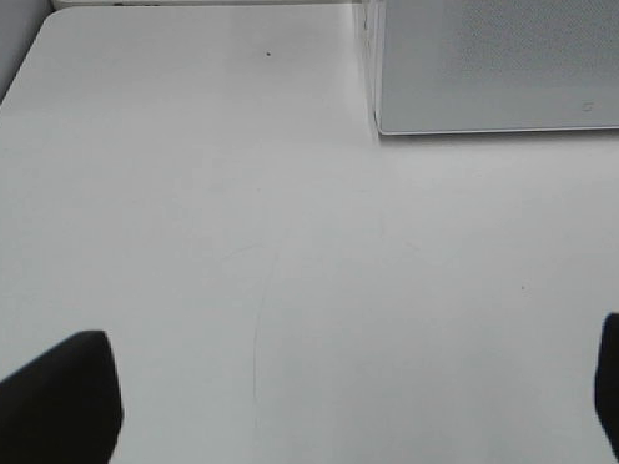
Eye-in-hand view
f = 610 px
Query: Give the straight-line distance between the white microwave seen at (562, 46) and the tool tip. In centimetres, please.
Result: 42.0 cm
